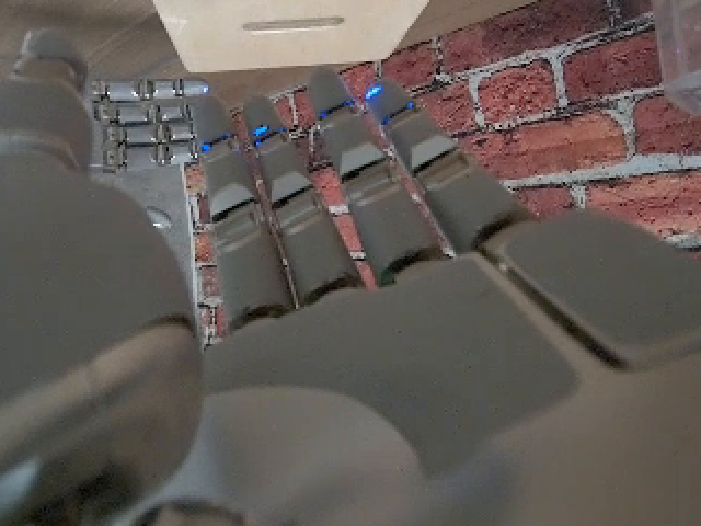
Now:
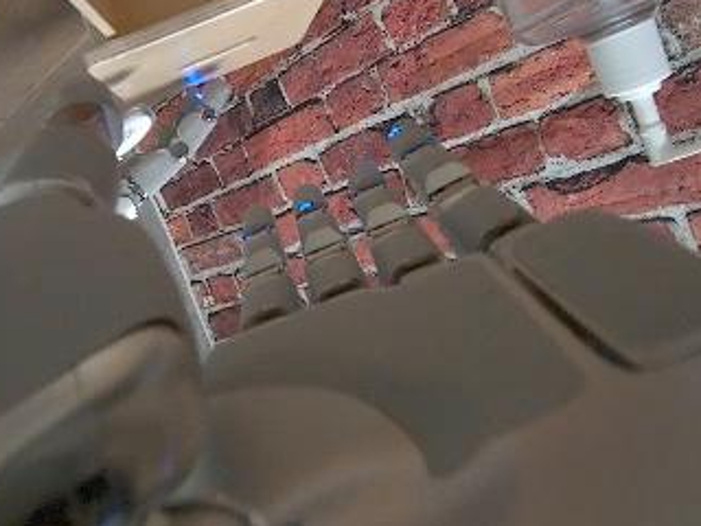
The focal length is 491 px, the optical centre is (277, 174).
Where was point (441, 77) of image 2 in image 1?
[529, 171]
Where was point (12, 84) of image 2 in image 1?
[83, 27]
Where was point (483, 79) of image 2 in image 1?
[578, 187]
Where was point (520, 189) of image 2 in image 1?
hidden
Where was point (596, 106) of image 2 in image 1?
out of view
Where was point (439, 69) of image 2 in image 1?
[529, 160]
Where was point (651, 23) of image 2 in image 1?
out of view
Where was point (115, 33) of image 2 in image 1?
out of view
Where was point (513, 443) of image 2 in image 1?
on the gripper
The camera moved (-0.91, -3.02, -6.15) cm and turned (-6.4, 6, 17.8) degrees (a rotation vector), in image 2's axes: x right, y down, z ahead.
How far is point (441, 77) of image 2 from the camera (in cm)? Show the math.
Match in image 1: (529, 171)
Lens distortion: small, but non-square pixels can throw off triangulation
Depth by eye ≈ 64.7 cm
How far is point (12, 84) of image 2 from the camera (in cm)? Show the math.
Match in image 1: (83, 27)
Lens distortion: small, but non-square pixels can throw off triangulation
Depth by eye ≈ 55.6 cm
